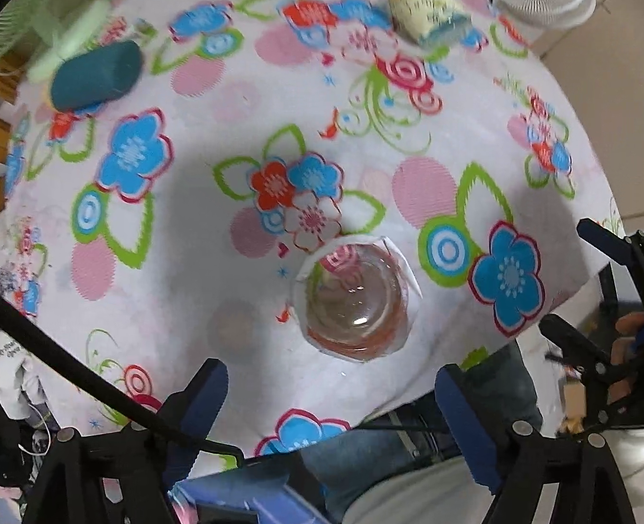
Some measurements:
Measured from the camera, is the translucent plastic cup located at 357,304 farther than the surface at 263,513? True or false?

false

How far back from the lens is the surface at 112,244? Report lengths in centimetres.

20.8 centimetres

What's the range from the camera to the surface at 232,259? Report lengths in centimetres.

21.1 centimetres

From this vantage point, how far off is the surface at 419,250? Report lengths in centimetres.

21.7 centimetres

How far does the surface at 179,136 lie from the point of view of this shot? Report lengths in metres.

0.217 metres

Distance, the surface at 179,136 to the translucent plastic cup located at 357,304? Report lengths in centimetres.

20.5 centimetres

